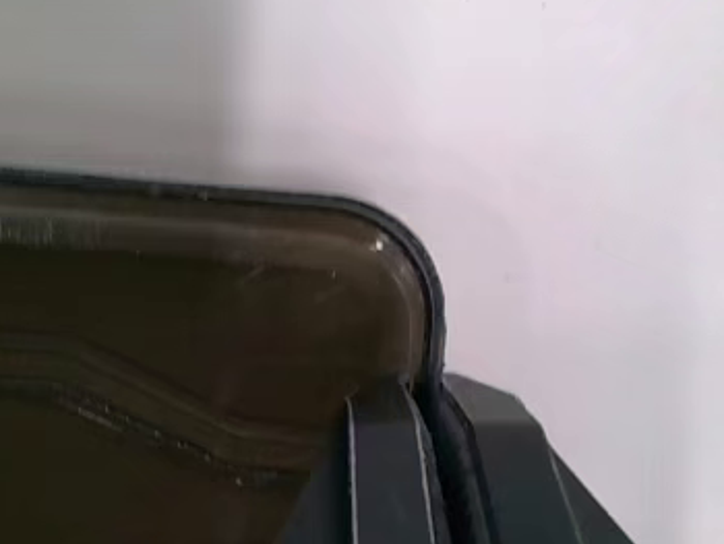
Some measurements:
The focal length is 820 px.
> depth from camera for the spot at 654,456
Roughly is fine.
around 114 millimeters
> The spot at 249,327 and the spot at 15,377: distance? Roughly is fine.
around 30 millimeters
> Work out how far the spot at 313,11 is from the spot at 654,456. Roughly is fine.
around 78 millimeters
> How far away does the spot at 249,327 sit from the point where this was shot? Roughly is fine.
around 102 millimeters
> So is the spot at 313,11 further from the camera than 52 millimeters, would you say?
yes
